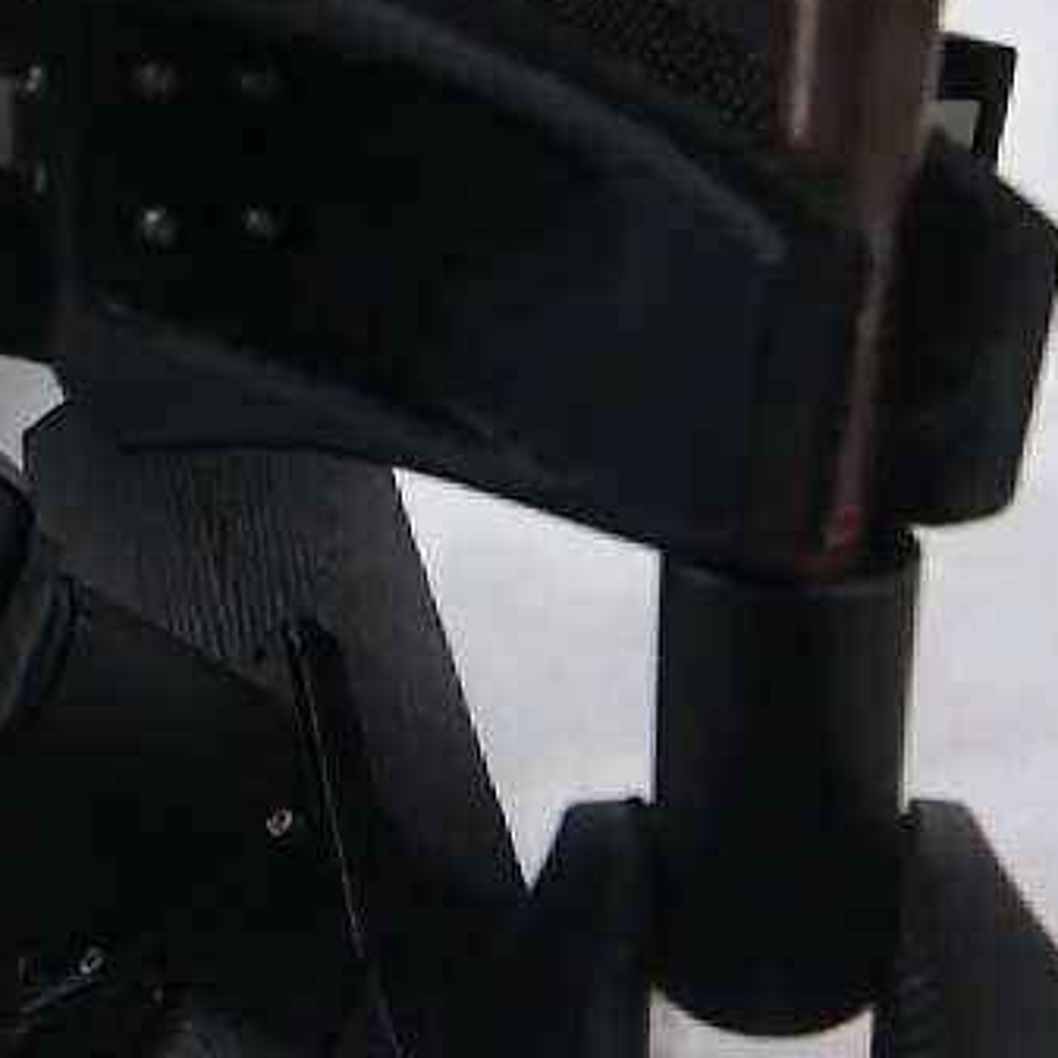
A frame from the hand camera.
Would you mind estimating how wide the black sleeve is (centimetres)?
1.7 cm
From the camera, how far is the black sleeve (centimetres)?
9.9 cm
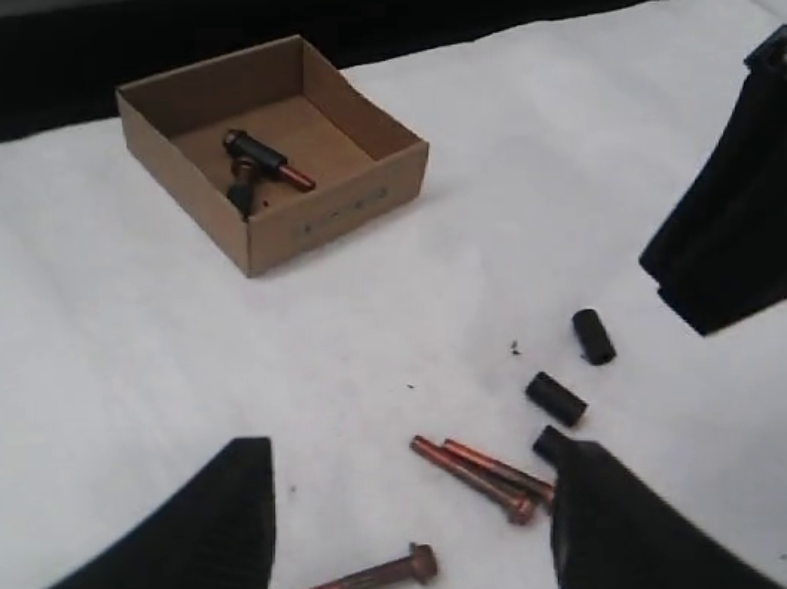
Would you mind estimating how wide the cardboard box is (centimetres)?
15.6 cm
From the camera, how far is the cardboard box (centimetres)?
48.0 cm
